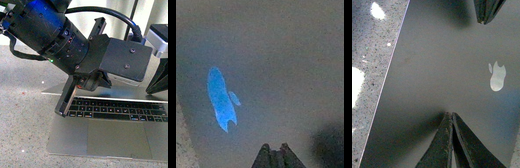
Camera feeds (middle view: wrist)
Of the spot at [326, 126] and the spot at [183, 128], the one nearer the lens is the spot at [326, 126].
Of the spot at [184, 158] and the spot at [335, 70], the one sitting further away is the spot at [184, 158].
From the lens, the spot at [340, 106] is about 89 millimetres away.
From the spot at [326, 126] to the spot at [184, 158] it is 194 millimetres.
